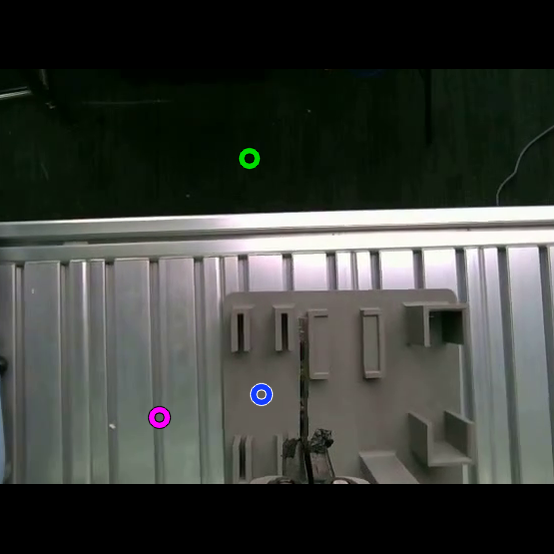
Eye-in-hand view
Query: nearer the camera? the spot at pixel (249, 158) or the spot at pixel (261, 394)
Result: the spot at pixel (261, 394)
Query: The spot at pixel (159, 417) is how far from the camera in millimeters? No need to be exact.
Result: approximately 341 millimeters
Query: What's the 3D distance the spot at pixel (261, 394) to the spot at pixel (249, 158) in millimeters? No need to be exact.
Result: approximately 965 millimeters
